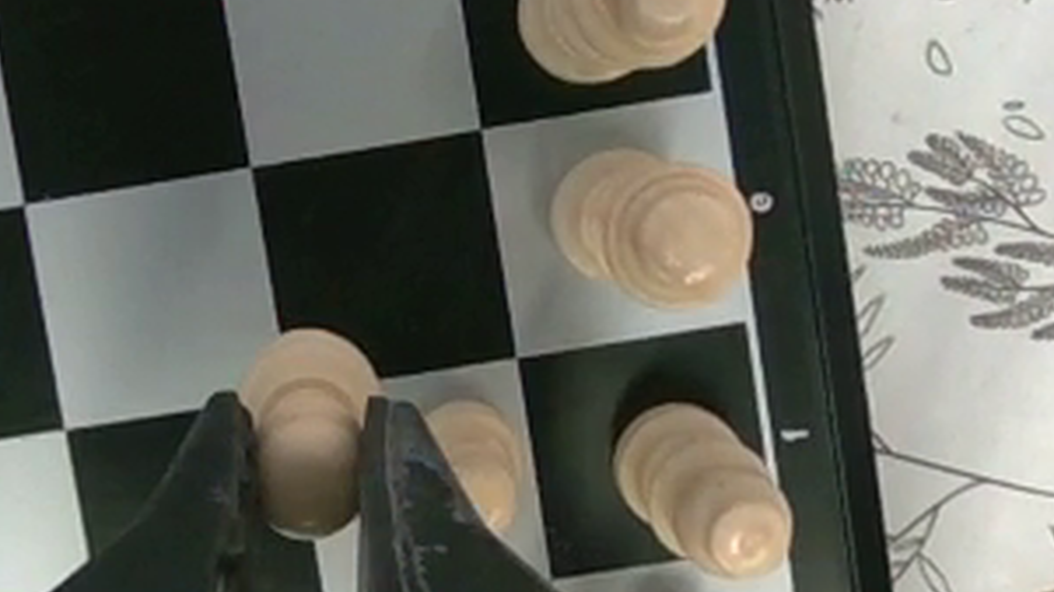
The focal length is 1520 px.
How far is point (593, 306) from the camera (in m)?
0.207
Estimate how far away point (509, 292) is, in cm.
20.7
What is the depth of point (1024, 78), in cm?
22.0
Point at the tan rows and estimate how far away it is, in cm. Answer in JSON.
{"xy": [653, 229], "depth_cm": 15.8}
